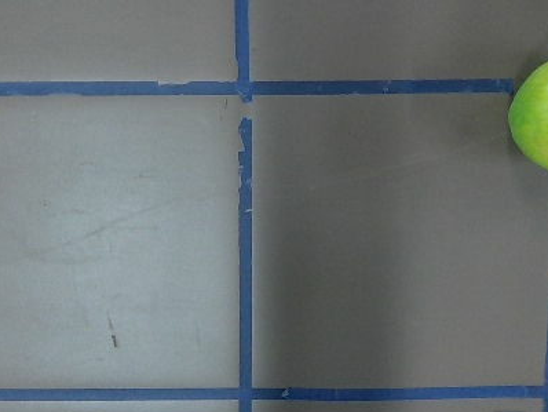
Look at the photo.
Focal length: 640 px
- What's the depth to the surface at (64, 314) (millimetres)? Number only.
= 486
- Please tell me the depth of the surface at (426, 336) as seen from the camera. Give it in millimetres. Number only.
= 503
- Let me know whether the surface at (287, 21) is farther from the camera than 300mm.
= yes
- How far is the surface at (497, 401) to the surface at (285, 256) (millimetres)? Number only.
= 205
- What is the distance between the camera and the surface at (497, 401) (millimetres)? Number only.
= 514
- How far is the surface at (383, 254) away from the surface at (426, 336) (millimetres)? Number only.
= 75
